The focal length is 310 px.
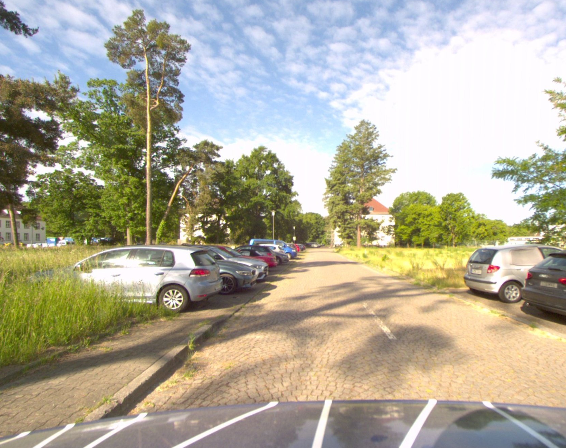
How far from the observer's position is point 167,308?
690 cm

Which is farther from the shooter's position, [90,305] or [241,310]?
[241,310]

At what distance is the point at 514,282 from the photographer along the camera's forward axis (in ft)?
22.4

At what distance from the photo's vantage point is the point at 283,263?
2224cm

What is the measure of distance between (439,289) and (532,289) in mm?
4738

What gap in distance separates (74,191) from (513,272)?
80955 mm

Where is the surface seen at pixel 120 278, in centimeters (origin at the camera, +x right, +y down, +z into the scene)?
(-330, 116, 698)

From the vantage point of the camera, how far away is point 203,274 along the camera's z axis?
23.8 ft

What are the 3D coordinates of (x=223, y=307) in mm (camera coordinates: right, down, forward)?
(-1508, 2225, 8324)

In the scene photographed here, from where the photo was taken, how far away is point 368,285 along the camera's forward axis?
1147 centimetres

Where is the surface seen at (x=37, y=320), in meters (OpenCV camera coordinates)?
(-3.38, 1.37, 4.83)

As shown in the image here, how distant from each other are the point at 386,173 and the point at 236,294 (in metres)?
61.3

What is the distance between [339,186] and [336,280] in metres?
59.7

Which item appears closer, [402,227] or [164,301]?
[164,301]

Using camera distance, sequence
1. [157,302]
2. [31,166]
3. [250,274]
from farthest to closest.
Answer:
[250,274]
[31,166]
[157,302]

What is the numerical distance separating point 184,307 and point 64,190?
76.7m

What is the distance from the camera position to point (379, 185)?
66.0 metres

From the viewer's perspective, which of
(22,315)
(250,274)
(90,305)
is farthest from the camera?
(250,274)

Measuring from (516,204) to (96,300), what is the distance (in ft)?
37.5

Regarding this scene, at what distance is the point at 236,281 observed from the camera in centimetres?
951

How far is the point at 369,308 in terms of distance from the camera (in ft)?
24.4

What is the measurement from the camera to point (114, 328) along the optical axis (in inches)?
216

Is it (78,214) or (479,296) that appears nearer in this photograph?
(479,296)
